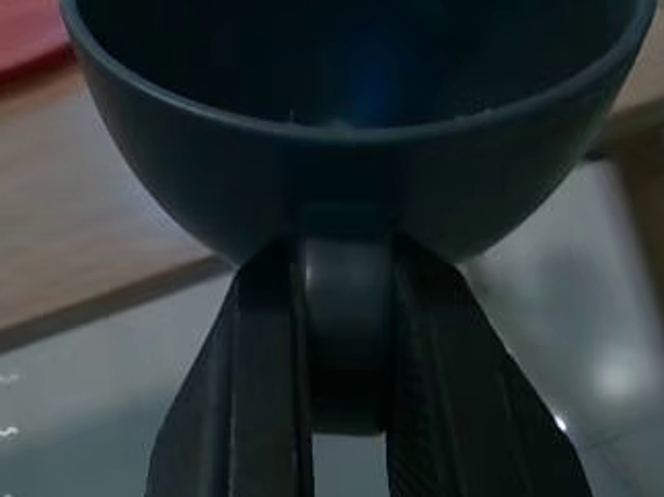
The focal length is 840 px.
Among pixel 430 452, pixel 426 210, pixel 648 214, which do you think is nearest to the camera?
pixel 430 452

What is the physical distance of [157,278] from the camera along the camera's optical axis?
1.033 feet

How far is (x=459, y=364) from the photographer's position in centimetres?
8.0

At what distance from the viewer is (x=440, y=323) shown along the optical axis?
8.4cm

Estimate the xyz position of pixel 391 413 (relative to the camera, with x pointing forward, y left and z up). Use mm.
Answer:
(93, -6, -17)

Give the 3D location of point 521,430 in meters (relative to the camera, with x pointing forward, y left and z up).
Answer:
(0.076, -0.016, -0.015)

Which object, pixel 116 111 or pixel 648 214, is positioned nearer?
pixel 116 111

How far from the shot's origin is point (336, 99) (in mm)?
173

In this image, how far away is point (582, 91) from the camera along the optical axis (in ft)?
0.325

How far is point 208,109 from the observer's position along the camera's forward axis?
94 millimetres

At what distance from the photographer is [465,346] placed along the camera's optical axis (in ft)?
0.270

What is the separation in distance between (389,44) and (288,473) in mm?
113

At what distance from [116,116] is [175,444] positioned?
0.158 feet

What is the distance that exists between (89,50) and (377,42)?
77 mm

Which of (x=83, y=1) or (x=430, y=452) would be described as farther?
(x=83, y=1)

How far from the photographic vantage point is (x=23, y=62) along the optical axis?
47.0cm

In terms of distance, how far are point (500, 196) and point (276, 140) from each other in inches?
1.25

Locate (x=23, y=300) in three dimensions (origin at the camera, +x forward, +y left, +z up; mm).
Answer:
(320, 121, -21)

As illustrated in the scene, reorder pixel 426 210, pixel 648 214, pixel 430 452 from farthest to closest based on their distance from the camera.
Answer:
pixel 648 214
pixel 426 210
pixel 430 452

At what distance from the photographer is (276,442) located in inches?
2.82

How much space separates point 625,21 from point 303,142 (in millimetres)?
51

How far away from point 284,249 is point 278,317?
1.5 centimetres

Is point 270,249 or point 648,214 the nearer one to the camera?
point 270,249
